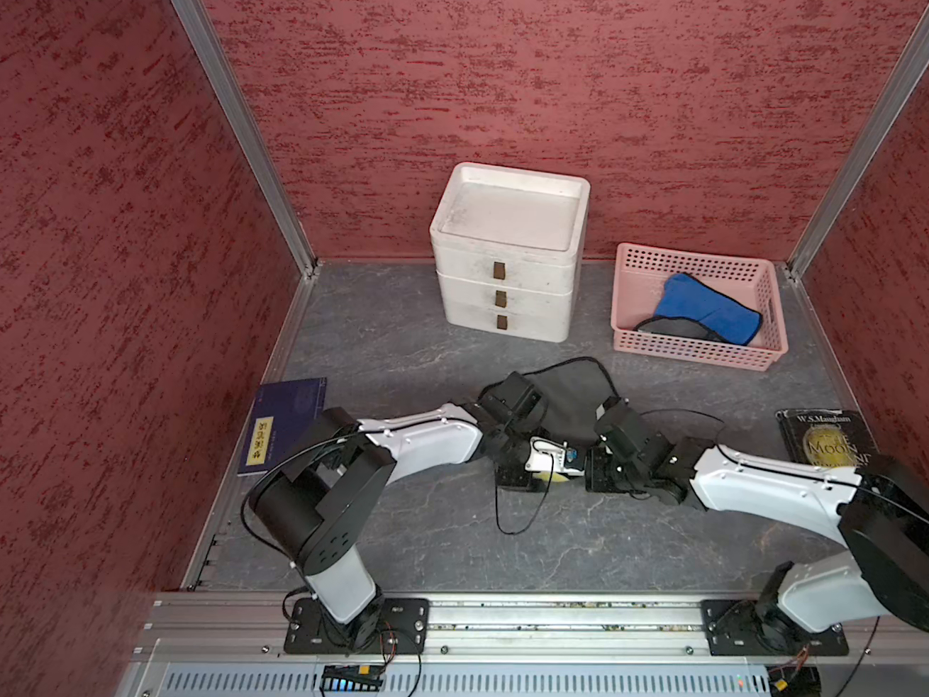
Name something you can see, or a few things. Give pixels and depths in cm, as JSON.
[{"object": "blue grey dishcloth", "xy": [688, 306], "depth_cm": 114.1}, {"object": "white three-drawer storage unit", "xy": [508, 241], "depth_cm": 92.7}]
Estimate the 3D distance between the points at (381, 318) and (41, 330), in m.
0.588
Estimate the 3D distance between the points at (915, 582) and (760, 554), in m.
0.437
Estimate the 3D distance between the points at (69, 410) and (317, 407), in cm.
39.2
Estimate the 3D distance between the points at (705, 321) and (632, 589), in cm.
55.1
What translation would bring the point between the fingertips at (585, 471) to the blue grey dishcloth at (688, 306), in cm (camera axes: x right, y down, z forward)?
25.6, -28.4, 26.1
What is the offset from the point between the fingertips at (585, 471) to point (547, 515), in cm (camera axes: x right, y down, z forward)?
-6.5, 6.9, -1.8
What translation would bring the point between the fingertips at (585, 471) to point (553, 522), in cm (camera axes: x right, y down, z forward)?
-5.6, 7.7, -2.7
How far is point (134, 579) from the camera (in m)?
0.733
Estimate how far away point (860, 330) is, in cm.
104.7
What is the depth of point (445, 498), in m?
0.879
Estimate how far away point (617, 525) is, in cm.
85.2
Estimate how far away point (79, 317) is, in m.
0.639
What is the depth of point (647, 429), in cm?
69.0
